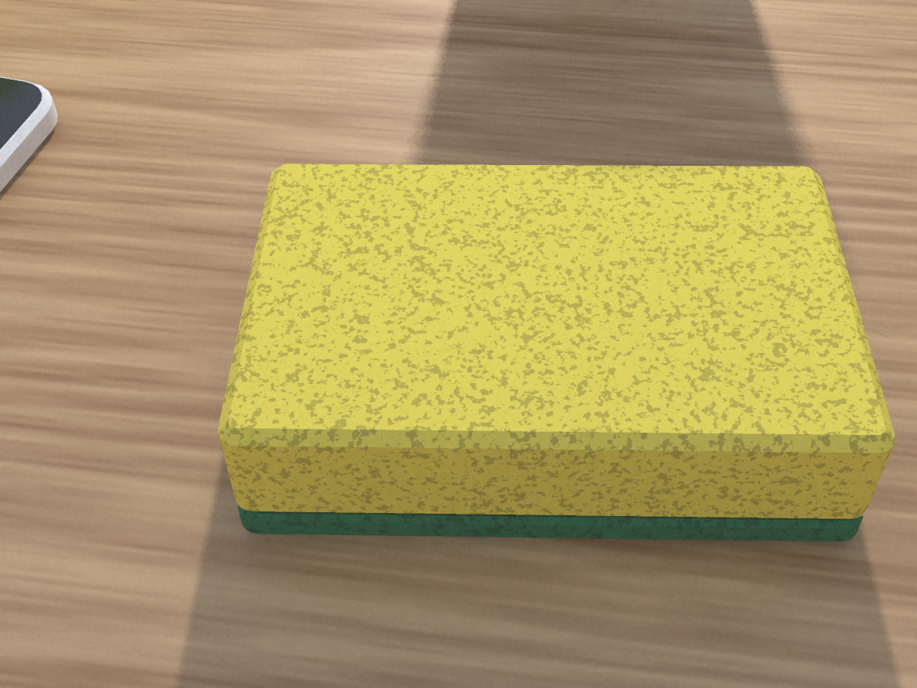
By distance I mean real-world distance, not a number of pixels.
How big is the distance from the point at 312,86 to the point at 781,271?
140mm

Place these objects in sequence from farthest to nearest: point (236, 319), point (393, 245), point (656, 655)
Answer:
point (236, 319) > point (393, 245) > point (656, 655)

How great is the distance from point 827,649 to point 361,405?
86mm

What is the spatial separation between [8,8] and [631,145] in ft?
0.586

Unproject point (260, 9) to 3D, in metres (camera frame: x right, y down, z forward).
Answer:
(-0.055, -0.092, 0.323)

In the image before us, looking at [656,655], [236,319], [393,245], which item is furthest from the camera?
[236,319]

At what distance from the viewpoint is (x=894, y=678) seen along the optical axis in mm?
187

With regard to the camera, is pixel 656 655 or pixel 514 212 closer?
pixel 656 655

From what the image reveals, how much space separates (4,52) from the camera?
0.311m

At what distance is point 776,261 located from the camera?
8.33 inches

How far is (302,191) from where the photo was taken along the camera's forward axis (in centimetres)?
22.7

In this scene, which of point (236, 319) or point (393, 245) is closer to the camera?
point (393, 245)

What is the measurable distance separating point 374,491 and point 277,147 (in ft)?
0.380

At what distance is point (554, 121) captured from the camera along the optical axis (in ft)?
0.942

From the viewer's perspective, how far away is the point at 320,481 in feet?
0.637

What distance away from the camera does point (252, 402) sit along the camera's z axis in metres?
0.191

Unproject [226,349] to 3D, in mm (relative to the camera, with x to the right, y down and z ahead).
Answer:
(-47, 1, 237)

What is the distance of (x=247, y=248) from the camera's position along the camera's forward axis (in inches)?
10.15

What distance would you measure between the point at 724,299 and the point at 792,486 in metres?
0.035

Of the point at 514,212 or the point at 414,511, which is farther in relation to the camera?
the point at 514,212

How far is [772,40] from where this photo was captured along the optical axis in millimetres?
310

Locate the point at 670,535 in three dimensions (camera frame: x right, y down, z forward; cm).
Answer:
(3.7, 3.3, 20.3)

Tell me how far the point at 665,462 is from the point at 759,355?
2.6cm
